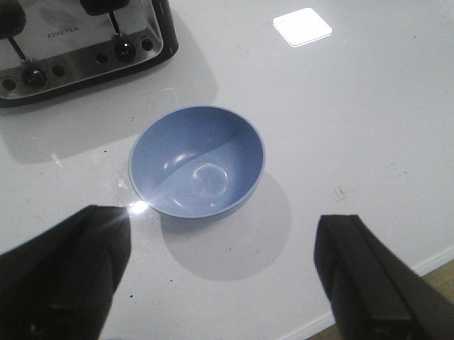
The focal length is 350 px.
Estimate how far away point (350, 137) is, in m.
0.409
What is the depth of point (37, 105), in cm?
47.1
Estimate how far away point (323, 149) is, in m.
0.402
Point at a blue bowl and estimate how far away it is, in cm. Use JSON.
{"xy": [196, 162], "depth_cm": 39.5}
